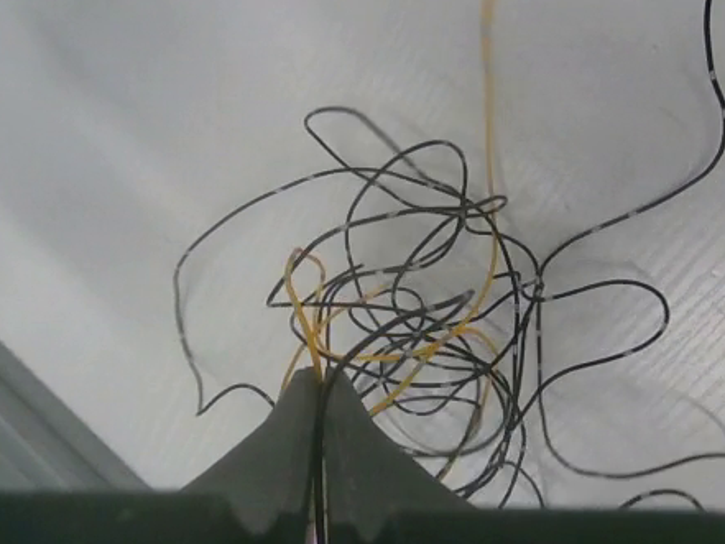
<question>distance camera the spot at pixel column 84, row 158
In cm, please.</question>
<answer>30.4 centimetres</answer>
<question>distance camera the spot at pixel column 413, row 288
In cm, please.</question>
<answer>26.0 centimetres</answer>
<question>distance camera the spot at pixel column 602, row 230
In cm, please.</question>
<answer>23.7 centimetres</answer>
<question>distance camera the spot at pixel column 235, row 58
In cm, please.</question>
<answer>27.5 centimetres</answer>
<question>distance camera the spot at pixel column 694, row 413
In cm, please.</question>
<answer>23.2 centimetres</answer>
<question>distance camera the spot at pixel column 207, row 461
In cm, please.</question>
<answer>30.0 centimetres</answer>
